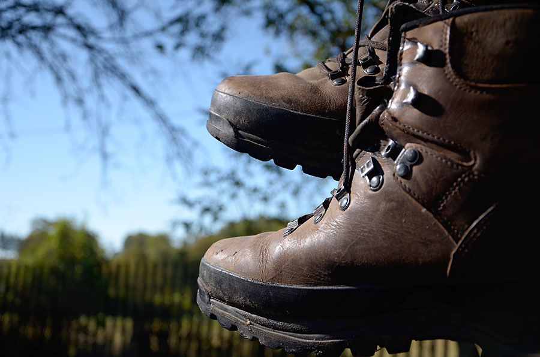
**Report the depth value at the black rubber sole seen at (273,150). In inches, please. A rough figure will do. Just the number.**
21

